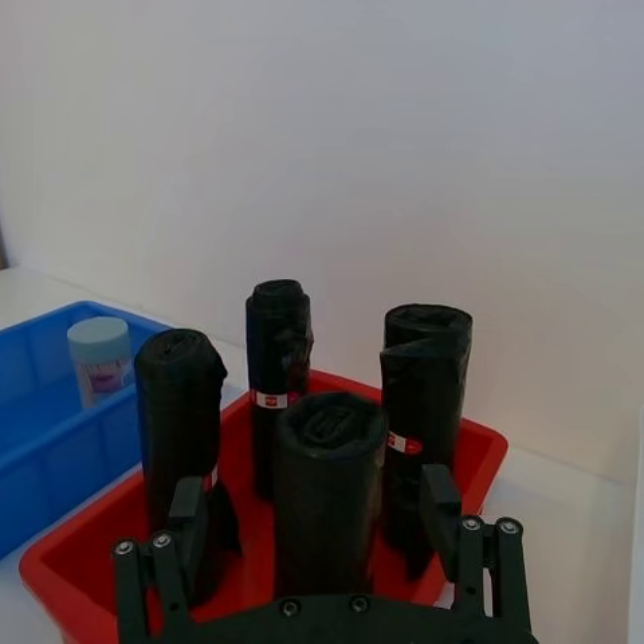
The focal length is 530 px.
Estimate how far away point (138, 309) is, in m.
0.684
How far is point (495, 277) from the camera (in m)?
0.409
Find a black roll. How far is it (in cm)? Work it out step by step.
Location: (332, 435)
Endpoints: (275, 495), (379, 495)
Apparent span = 379 − 275 = 104 px
Actual span ≈ 4.0 cm
Depth = focal length × actual span / apparent span = 530 × 4.0 / 104 = 20.4 cm
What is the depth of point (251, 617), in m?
0.113
